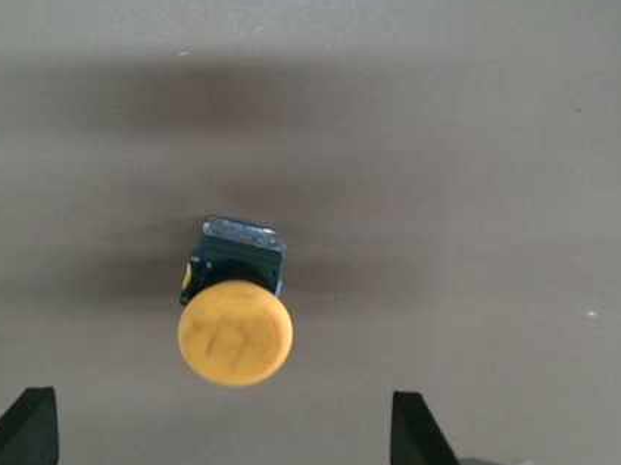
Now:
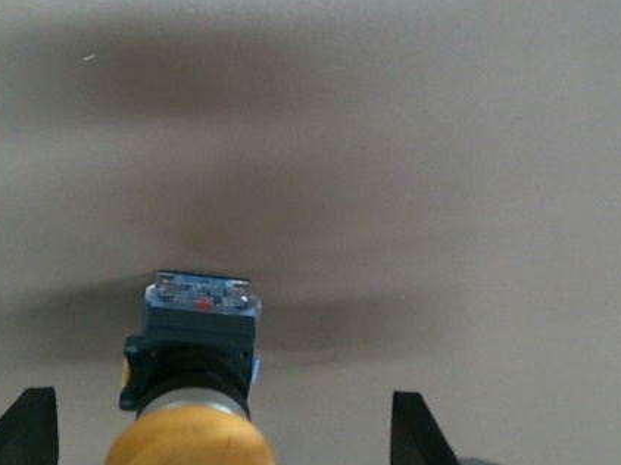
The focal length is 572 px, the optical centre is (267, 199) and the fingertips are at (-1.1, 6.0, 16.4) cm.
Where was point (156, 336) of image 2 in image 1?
[211, 253]
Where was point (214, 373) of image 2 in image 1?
[252, 277]
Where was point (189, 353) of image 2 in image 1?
[234, 266]
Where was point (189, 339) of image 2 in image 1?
[234, 257]
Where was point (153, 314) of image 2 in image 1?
[209, 239]
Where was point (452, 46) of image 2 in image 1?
[438, 77]
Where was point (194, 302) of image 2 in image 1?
[238, 237]
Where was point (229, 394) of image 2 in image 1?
[264, 287]
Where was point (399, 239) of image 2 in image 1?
[390, 217]
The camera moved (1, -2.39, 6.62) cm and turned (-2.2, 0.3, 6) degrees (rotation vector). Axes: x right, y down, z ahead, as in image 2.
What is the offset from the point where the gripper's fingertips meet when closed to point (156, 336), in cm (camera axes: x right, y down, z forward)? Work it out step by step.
In image 1: (211, 253)
Lens distortion: small
Without the rotation = (211, 253) rotated by (2.2, -0.3, -6) degrees = (213, 237)
Shift in y = 237 − 336 = -99 px
Pixels from centre = 237 − 199 = 38 px
Depth = (focal length × move down − pixels from centre × move ahead) / shift = (572 × (-2.39) − 38 × 6.62) / (-99) = (-1367.08 − 251.56) / (-99) = -1618.64 / (-99) = 16.3 cm
Right of the camera = (x − centre x) × depth / focal length = (156 − 267) × 16.3 / 572 = -3.2 cm
Down from the camera = (y − centre y) × depth / focal length = (336 − 199) × 16.3 / 572 = 3.9 cm
From the fingertips = (right, down, depth) − fingertips = (-3.2, 3.9, 16.3) − (-1.1, 6.0, 16.4) = (-2.1, -2.1, -0.1) cm
Would closing now pinch that exact spot? no
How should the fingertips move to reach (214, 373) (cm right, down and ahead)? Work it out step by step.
In image 1: (252, 277)
Lens distortion: small
Without the rotation = (252, 277) rotated by (2.2, -0.3, -6) degrees = (256, 256)
Shift in y = 256 − 373 = -117 px
Pixels from centre = 256 − 199 = 57 px
Depth = (focal length × move down − pixels from centre × move ahead) / shift = (572 × (-2.39) − 57 × 6.62) / (-117) = (-1367.08 − 377.34) / (-117) = -1744.42 / (-117) = 14.9 cm
Right of the camera = (x − centre x) × depth / focal length = (214 − 267) × 14.9 / 572 = -1.4 cm
Down from the camera = (y − centre y) × depth / focal length = (373 − 199) × 14.9 / 572 = 4.5 cm
From the fingertips = (right, down, depth) − fingertips = (-1.4, 4.5, 14.9) − (-1.1, 6.0, 16.4) = (-0.3, -1.5, -1.5) cm
Would closing now pinch that exact spot? maybe
